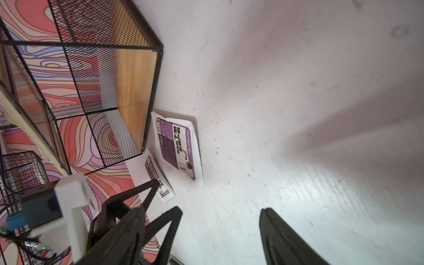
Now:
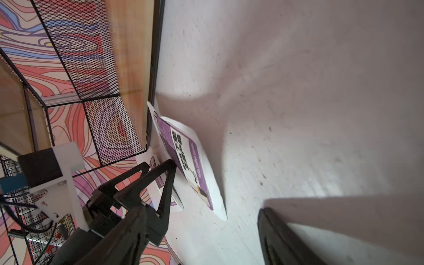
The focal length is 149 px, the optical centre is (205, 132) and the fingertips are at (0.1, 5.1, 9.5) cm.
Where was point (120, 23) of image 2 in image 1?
[129, 61]
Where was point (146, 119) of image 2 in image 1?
[144, 127]
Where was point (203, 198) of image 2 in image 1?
[189, 171]
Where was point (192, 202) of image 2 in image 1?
[181, 184]
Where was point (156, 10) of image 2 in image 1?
[158, 60]
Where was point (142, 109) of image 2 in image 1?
[142, 118]
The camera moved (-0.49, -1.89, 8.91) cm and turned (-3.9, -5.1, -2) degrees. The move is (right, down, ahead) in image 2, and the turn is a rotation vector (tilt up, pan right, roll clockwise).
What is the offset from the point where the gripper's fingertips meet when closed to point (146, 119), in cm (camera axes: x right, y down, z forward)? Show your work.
In image 1: (144, 127)
Lens distortion: small
With the camera's turn undone = (144, 127) rotated by (3.9, 5.1, 2) degrees = (159, 115)
Shift in x = 159 − 146 = 13 px
Pixels from centre = 159 − 205 = -46 px
Depth = (focal length × move right − pixels from centre × move ahead) ÷ shift = (149 × (-0.49) − (-46) × 8.91) ÷ 13 = (-73.01 − (-409.86)) ÷ 13 = 336.85 ÷ 13 = 25.9 cm
Right of the camera ≈ -10.3 cm
Down from the camera ≈ -2.0 cm
Offset = (right, down, depth) − fingertips = (-10.3, -2.0, 25.9) − (0.1, 5.1, 9.5) = (-10.4, -7.1, 16.4) cm
Between the fingers? no
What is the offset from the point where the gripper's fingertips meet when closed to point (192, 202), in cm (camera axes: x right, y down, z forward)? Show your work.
In image 1: (181, 184)
Lens distortion: small
With the camera's turn undone = (181, 184) rotated by (3.9, 5.1, 2) degrees = (193, 172)
Shift in y = 172 − 202 = -30 px
Pixels from centre = 172 − 132 = 40 px
Depth = (focal length × move down − pixels from centre × move ahead) ÷ shift = (149 × (-1.89) − 40 × 8.91) ÷ (-30) = (-281.61 − 356.4) ÷ (-30) = -638.01 ÷ (-30) = 21.3 cm
Right of the camera ≈ -1.8 cm
Down from the camera ≈ 9.4 cm
Offset = (right, down, depth) − fingertips = (-1.8, 9.4, 21.3) − (0.1, 5.1, 9.5) = (-1.9, 4.3, 11.8) cm
Between the fingers? no
